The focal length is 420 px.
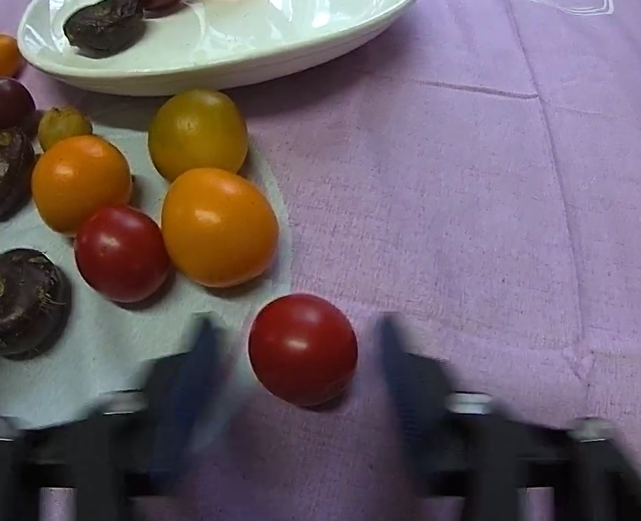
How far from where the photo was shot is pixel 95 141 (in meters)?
0.132

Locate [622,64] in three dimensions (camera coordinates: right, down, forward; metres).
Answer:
(0.210, -0.125, 0.210)

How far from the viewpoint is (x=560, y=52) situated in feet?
0.696

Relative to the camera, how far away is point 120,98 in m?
0.186

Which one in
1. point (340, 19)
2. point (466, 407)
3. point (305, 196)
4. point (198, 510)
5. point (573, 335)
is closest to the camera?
point (466, 407)

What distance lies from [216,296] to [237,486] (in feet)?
0.201

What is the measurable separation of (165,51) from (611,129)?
0.801ft

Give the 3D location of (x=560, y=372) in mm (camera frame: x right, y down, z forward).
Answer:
(79, 38, 120)

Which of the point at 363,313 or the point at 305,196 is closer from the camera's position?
the point at 363,313

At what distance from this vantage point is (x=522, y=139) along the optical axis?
174mm

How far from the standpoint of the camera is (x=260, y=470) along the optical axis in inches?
4.27

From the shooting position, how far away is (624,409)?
0.365 ft

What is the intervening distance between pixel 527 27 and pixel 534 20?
16 mm

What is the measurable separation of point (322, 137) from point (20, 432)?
15.1 centimetres

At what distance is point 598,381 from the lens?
0.384 ft

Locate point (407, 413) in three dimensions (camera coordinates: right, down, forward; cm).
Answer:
(1.9, 3.3, 8.6)

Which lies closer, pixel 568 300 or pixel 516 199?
pixel 568 300

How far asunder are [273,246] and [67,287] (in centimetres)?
7.9

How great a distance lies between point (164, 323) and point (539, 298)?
0.128 metres

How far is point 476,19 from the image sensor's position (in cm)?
22.9

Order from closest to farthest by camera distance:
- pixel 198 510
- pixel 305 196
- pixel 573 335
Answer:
pixel 198 510, pixel 573 335, pixel 305 196

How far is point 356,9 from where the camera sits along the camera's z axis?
21.5cm

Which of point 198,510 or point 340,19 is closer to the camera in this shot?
point 198,510
